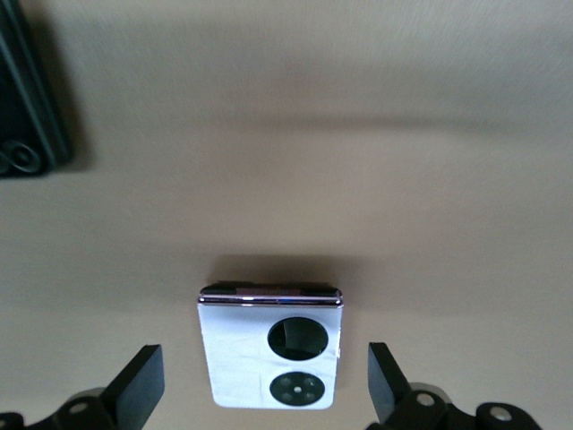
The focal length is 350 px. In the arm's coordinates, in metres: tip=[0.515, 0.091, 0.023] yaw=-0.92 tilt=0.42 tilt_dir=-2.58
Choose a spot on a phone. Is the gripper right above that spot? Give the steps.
Phone: pixel (271, 335)
Spot straight below the gripper: (270, 324)
Gap right in the image ≈ 0.000 m
Gap up in the image ≈ -0.008 m
Image right, in the arm's axes = (cos(yaw), sin(yaw)) = (cos(-0.92), sin(-0.92)) = (0.606, -0.796)
Image up, in the arm's axes = (-sin(yaw), cos(yaw)) = (0.796, 0.606)
Move = gap right × image right + gap up × image up = 0.000 × (0.606, -0.796) + (-0.008) × (0.796, 0.606) = (-0.006, -0.005) m
New position = tip + move = (0.515, 0.091) + (-0.006, -0.005) = (0.509, 0.086) m
Length of the move = √((-0.006)² + (-0.005)²) = 0.008 m
Lined up (within 0.02 m)? 0.008 < 0.02, so yes
